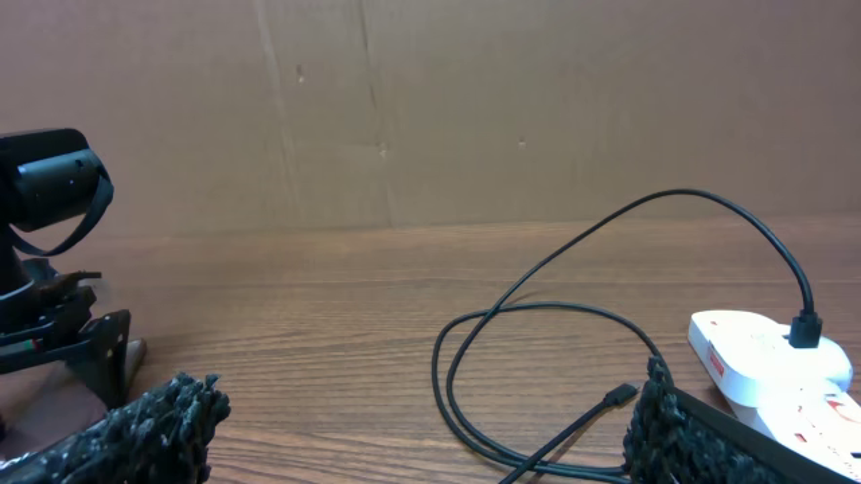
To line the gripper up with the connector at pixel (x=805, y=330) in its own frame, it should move 0.228 meters right and 0.087 meters down.
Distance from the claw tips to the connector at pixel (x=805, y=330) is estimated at 0.284 meters.
